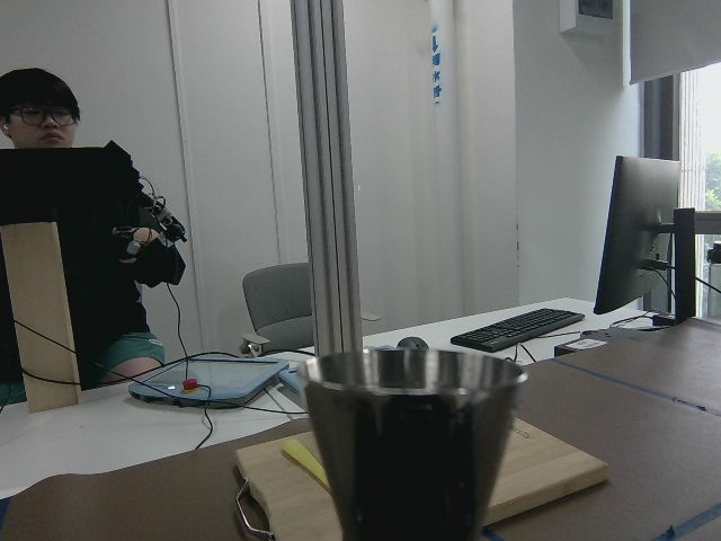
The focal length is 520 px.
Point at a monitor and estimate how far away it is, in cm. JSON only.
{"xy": [644, 192], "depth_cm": 111.7}
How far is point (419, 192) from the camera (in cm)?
304.5
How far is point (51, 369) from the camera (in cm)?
111.4
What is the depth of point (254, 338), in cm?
209.2
